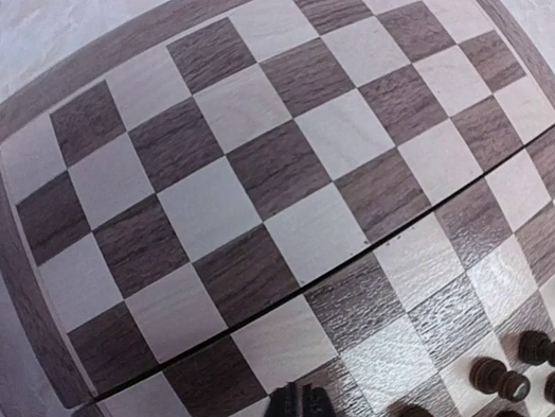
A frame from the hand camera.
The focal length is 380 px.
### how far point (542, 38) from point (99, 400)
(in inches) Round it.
13

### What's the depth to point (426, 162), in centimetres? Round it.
14

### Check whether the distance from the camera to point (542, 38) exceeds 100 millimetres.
yes

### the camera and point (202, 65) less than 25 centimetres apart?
yes

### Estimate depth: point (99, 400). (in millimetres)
125

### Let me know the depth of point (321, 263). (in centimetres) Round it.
14

